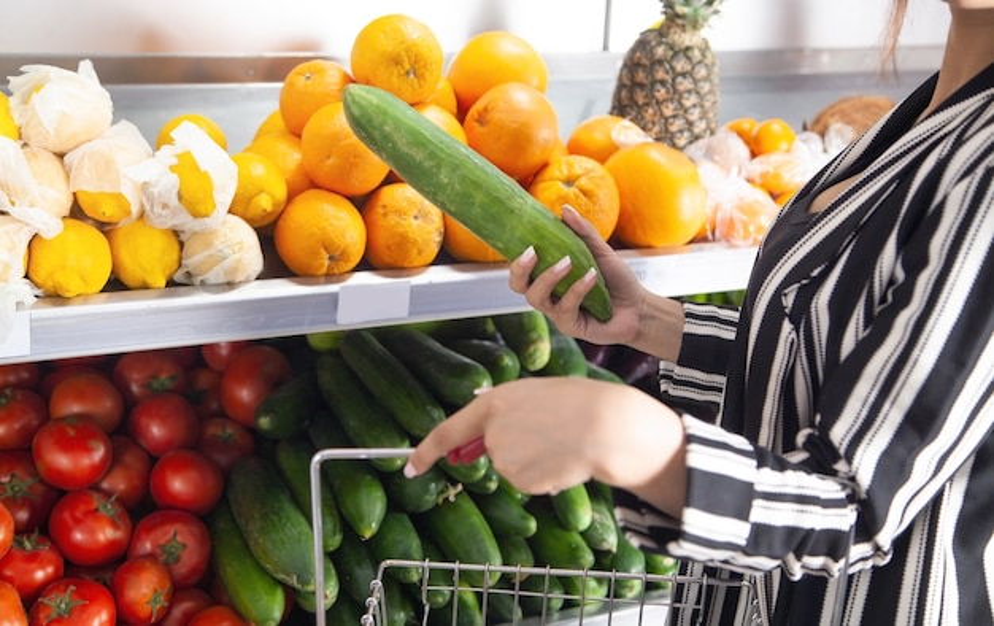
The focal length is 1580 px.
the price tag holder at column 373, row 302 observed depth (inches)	51.7
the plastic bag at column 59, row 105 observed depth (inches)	49.8
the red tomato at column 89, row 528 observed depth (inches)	55.3
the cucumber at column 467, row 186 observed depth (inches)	48.4
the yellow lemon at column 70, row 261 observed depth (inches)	47.9
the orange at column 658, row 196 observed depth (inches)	56.2
